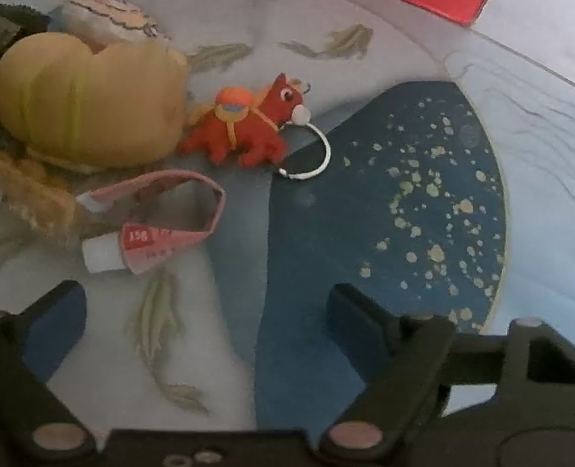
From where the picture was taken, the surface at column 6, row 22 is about 17 cm away.
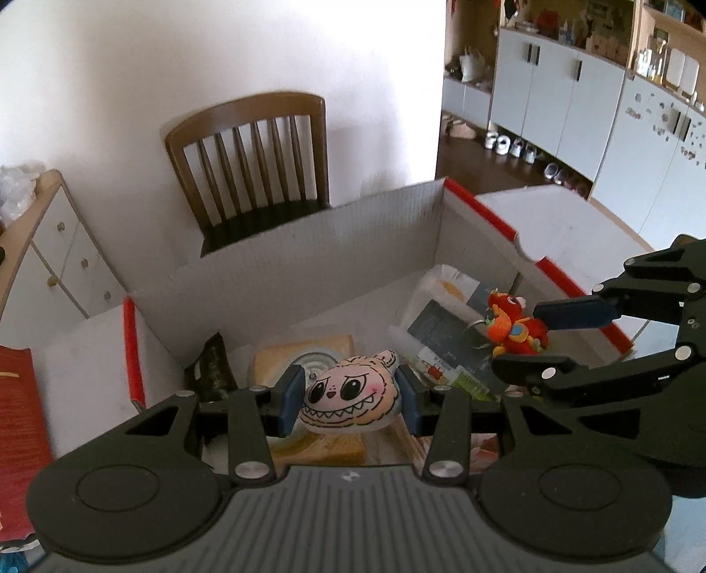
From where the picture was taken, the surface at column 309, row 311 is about 30 cm away.
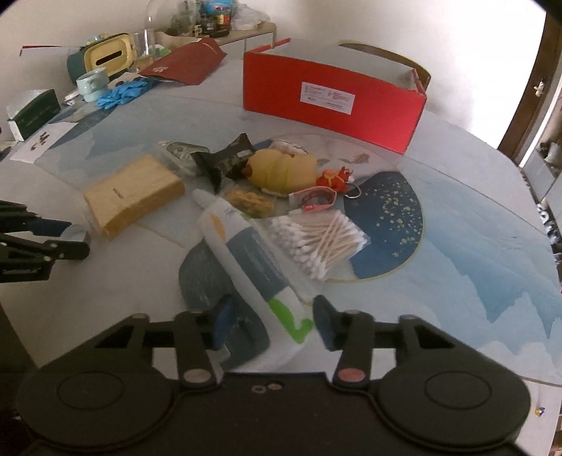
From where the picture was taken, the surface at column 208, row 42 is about 56 cm away.
